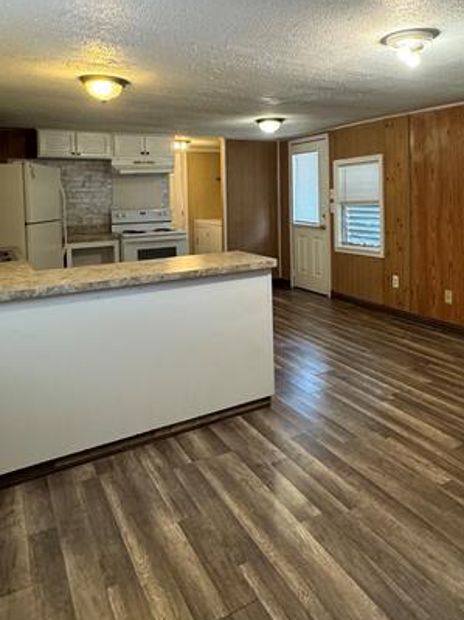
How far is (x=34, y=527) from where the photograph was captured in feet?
7.96

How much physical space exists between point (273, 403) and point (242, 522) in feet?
3.82

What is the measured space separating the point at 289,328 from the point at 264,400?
1765 millimetres

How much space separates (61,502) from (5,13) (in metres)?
2.25

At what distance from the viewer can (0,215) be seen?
14.5 ft

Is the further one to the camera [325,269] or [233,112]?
[325,269]

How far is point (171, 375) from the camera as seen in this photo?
9.89 ft

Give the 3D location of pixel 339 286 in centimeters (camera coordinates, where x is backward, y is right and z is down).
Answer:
(-616, 144, -36)

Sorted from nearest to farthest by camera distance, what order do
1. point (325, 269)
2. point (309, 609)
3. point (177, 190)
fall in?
point (309, 609), point (325, 269), point (177, 190)

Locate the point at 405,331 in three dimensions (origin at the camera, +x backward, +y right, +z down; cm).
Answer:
(-470, 177, 18)

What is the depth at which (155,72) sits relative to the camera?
2.97m

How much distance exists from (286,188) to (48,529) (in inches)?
217

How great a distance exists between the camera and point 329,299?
6252 mm

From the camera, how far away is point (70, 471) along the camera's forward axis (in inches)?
111

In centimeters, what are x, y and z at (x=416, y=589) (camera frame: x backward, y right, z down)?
(-185, 67, 95)

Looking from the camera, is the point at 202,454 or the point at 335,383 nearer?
the point at 202,454

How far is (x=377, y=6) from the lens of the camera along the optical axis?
1759mm

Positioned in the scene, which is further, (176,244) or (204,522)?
(176,244)

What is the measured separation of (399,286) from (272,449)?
303 cm

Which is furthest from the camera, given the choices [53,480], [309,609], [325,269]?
[325,269]

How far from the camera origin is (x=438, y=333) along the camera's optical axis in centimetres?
459

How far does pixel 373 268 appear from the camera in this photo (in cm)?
550

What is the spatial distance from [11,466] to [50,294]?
2.83ft
